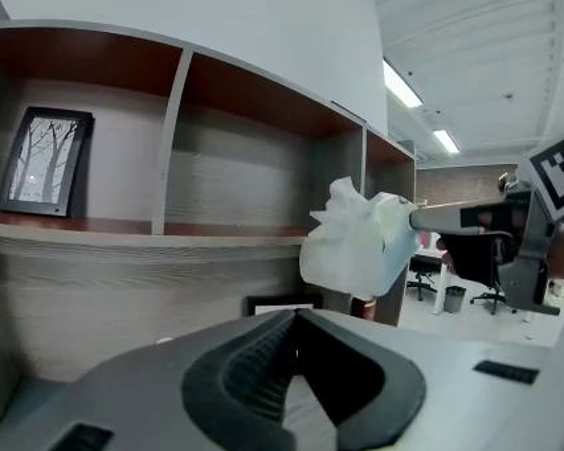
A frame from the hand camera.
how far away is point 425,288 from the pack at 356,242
About 3.270 meters.
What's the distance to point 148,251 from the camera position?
About 0.269 meters.
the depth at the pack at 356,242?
About 0.181 meters.
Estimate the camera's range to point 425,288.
About 2.537 meters.
